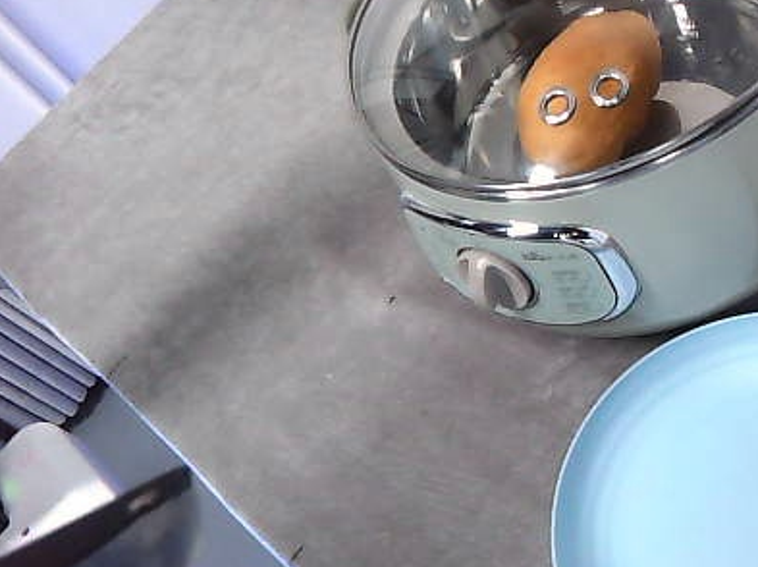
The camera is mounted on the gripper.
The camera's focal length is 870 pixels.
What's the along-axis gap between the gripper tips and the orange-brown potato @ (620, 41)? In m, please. 0.333 metres
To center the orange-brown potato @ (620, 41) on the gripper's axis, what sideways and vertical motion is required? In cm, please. 5.7 centimetres right and 4.7 centimetres up
